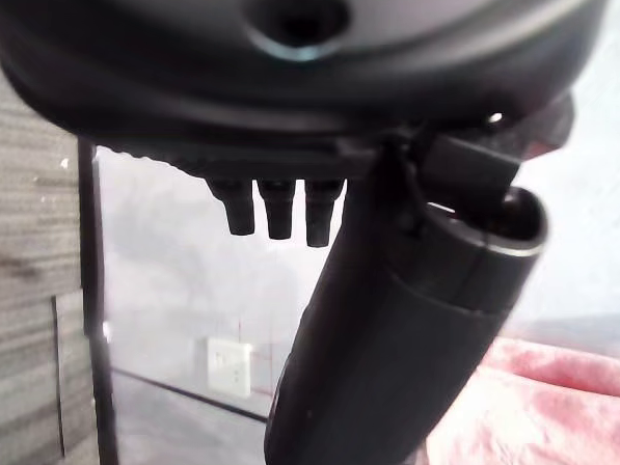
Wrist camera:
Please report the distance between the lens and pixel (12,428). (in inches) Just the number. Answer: 24.3
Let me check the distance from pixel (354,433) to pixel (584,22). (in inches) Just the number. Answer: 3.4
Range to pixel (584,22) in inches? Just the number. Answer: 1.7
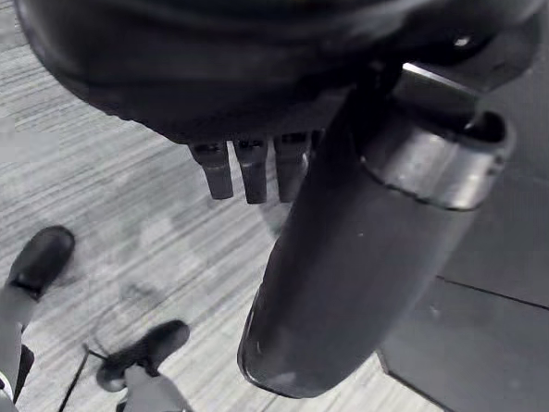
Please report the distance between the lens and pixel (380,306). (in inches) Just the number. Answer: 2.1
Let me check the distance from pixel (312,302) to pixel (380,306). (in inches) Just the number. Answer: 0.5
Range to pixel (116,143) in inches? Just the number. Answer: 23.0
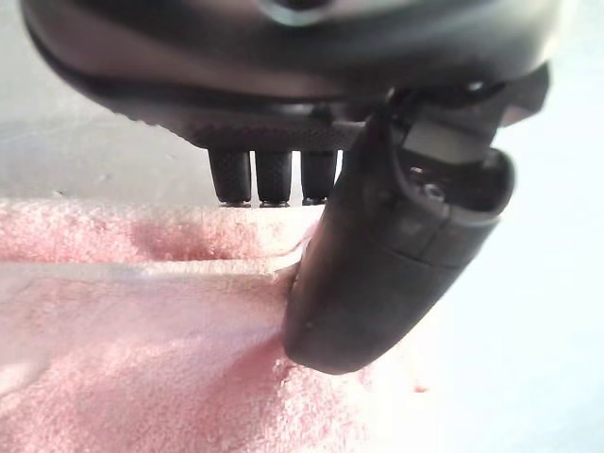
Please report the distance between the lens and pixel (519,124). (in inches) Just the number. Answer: 10.0
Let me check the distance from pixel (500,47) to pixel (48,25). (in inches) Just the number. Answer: 3.0
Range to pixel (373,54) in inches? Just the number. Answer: 1.6
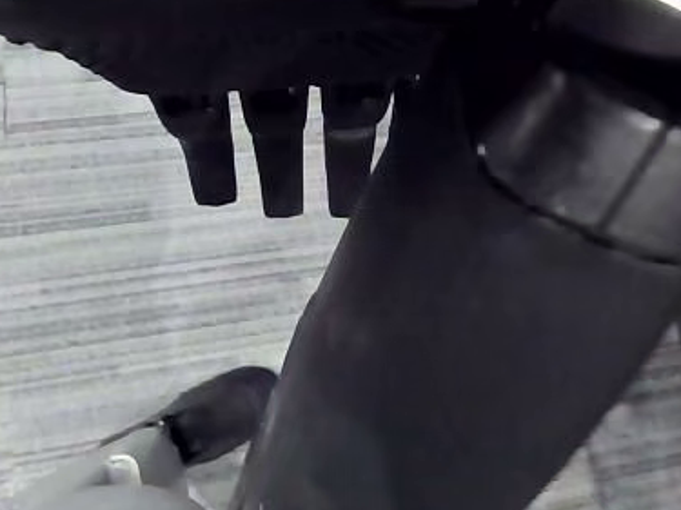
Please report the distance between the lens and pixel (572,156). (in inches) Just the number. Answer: 1.9
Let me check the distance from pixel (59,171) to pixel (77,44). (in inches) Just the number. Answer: 23.6
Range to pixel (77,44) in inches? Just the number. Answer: 2.6
